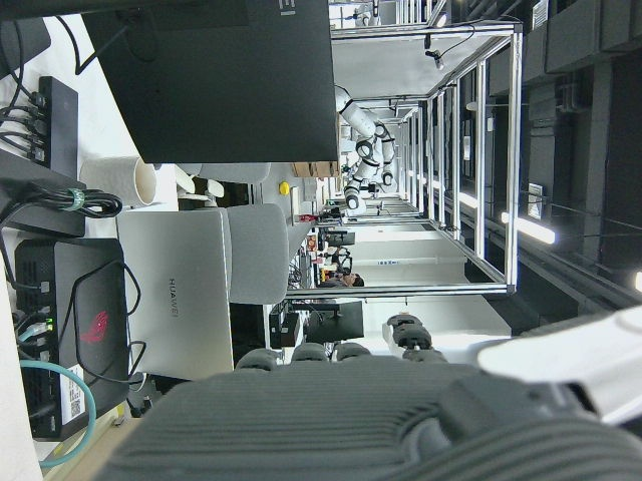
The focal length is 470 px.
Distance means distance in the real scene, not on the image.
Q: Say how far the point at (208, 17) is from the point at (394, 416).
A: 59.9 cm
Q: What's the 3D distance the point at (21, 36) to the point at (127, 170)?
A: 21.6 cm
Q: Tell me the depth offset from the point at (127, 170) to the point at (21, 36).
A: -12.1 cm
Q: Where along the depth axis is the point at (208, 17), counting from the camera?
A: 57.4 cm
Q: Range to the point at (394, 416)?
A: 8.7 cm
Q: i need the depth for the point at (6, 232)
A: 60.5 cm
